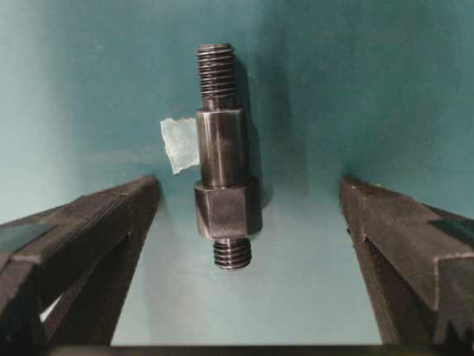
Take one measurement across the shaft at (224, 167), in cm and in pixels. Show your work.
Real size ≈ 6.5 cm
Edges: (214, 44), (233, 269)
Apparent size = sqrt((233 - 214)^2 + (269 - 44)^2) = 226 px
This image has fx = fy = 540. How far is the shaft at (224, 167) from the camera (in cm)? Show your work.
Depth = focal length * real size / apparent size = 540 * 6.5 / 226 = 15.5 cm
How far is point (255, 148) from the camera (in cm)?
16.3
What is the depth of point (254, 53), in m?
0.155
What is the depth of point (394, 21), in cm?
15.3
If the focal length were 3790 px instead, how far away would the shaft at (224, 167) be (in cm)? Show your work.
Depth = focal length * real size / apparent size = 3790 * 6.5 / 226 = 109.0 cm
